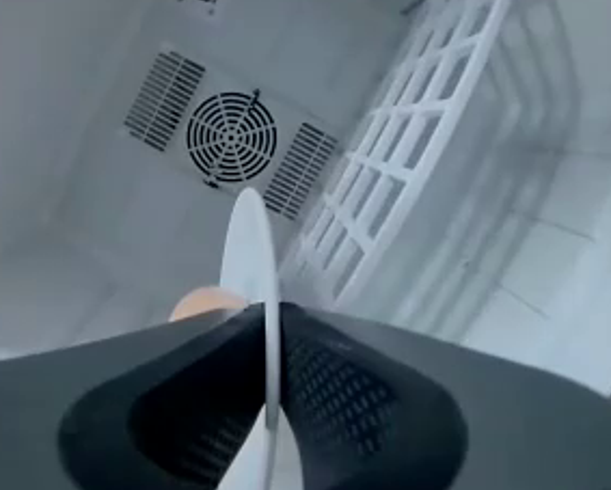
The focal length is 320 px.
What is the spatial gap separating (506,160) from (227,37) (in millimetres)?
297

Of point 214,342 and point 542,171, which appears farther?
point 542,171

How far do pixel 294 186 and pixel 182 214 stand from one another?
0.110 m

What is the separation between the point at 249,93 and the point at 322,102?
0.068 meters

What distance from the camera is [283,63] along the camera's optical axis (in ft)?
0.841

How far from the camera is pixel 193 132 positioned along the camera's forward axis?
0.880 ft

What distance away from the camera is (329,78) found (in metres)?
0.266

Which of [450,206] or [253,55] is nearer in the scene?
[253,55]

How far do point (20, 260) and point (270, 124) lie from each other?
0.827ft

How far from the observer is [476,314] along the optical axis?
11.10 inches

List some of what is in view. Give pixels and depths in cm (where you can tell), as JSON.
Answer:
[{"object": "fan vent", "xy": [234, 132], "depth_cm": 26.9}, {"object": "wire rack", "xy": [430, 128]}]

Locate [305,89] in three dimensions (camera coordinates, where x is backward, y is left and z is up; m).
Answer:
(-0.268, -0.001, 0.137)

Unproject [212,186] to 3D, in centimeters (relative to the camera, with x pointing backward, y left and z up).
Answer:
(-29.1, 8.6, 5.1)

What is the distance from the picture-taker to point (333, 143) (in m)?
0.290

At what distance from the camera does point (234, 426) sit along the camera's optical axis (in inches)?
4.10

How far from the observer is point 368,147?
0.197 meters

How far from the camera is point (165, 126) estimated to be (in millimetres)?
265
